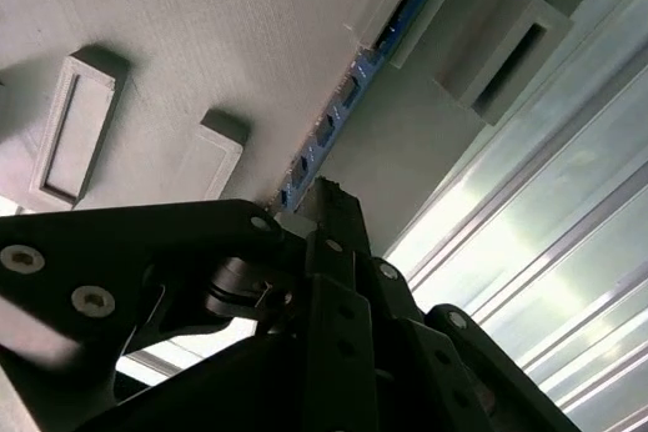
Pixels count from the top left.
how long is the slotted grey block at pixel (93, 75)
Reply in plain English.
That's around 2.4 inches.
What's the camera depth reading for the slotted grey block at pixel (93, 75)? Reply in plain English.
Looks like 6.4 inches.
